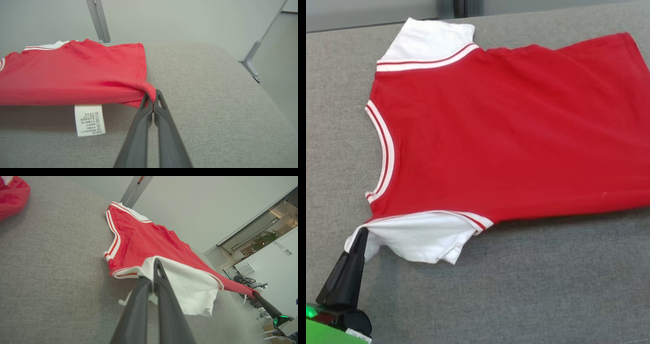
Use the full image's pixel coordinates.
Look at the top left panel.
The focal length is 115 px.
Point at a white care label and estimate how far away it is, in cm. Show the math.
Location: (89, 120)
Edges: (75, 121), (103, 118)
Apparent span = sqrt((103 - 75)**2 + (121 - 118)**2) = 28 px
Actual span ~ 2.4 cm
Depth = focal length * actual span / apparent span = 115 * 2.4 / 28 = 9.9 cm
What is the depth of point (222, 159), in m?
0.163
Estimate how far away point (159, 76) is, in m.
0.276
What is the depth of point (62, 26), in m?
0.656
